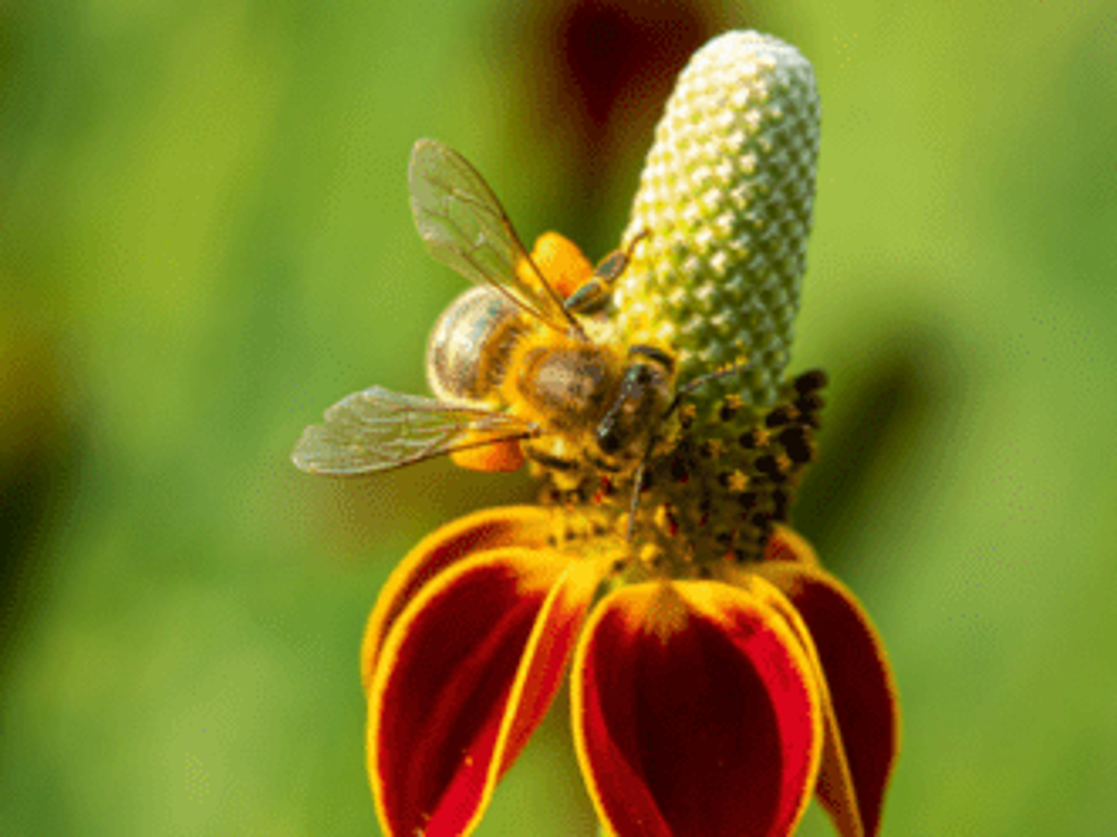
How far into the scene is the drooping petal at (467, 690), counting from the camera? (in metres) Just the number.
0.129

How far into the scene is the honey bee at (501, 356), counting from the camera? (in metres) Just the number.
0.136

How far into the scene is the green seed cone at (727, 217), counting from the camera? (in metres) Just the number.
0.124

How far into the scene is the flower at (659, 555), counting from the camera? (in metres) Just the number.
0.134

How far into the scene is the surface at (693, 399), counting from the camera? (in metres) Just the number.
0.130

